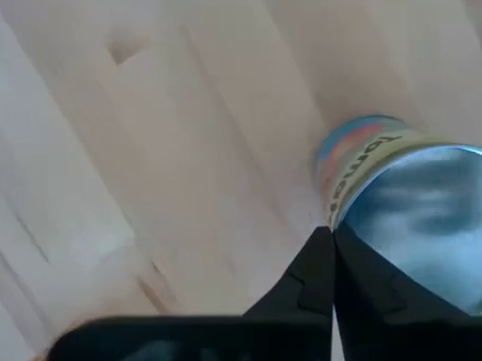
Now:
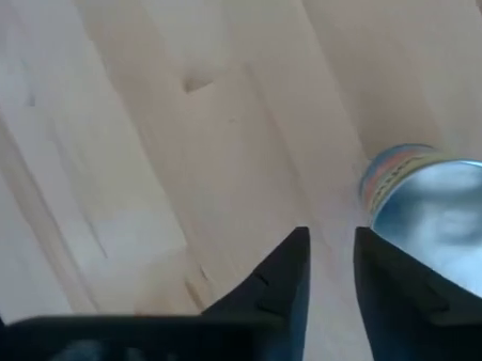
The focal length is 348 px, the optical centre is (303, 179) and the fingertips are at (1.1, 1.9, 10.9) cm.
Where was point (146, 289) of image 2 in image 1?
[97, 293]
